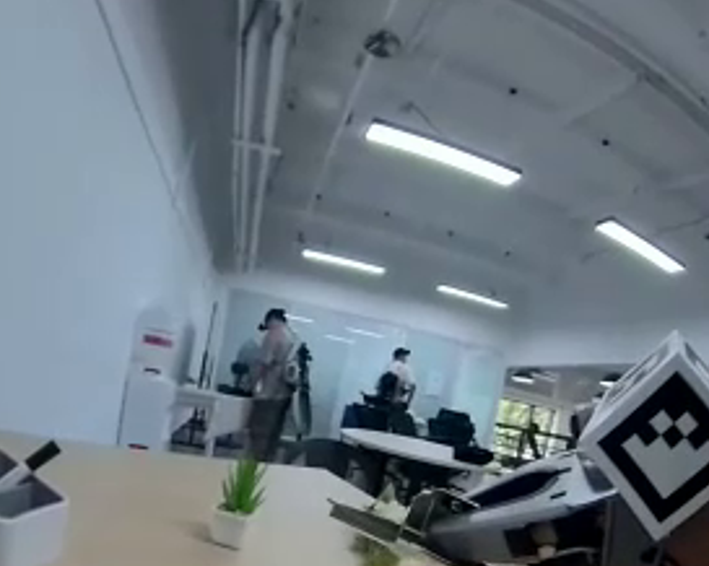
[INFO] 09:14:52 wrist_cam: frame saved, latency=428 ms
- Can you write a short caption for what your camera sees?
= A tilted view of a bright office with a small potted plant on a table and two people in the background.
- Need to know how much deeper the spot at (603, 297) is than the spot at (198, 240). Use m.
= 0.98
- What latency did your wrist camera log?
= 428 ms
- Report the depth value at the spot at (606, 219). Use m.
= 3.50
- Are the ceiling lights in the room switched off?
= No, the ceiling lights are on.
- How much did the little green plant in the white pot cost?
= I can't tell its price from a photo.
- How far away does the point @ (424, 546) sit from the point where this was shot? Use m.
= 0.22
